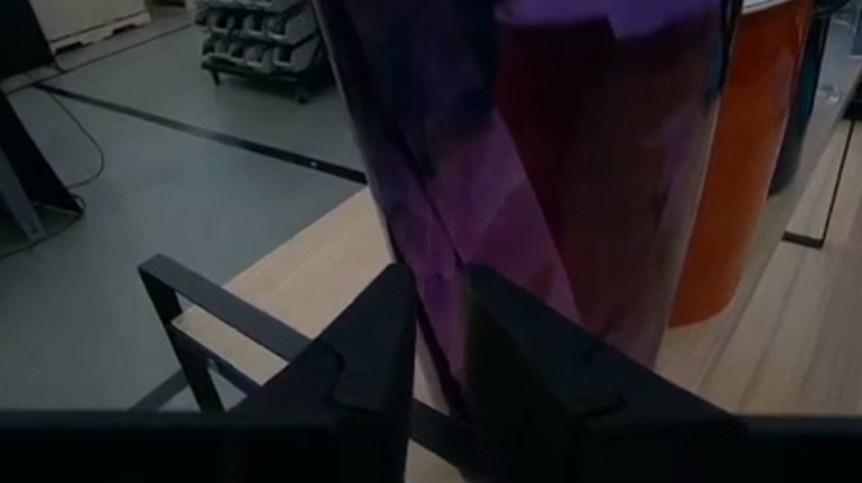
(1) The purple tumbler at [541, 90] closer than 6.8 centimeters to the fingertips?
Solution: yes
